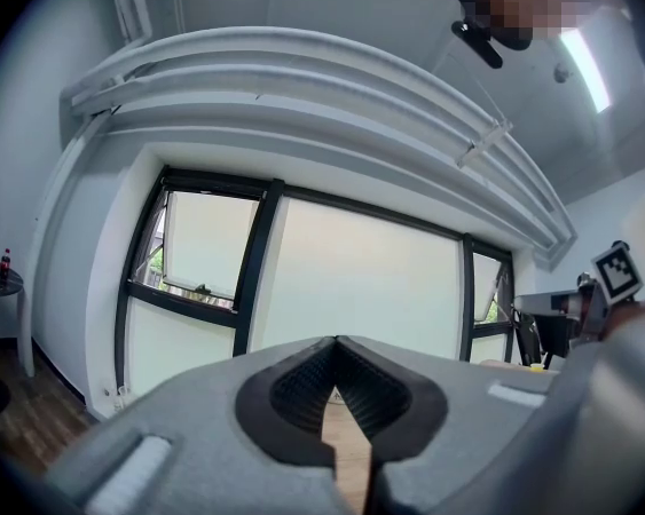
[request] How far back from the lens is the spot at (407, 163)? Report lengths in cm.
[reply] 98.0
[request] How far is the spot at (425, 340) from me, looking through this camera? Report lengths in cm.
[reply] 111.0
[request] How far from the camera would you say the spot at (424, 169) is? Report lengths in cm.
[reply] 99.9
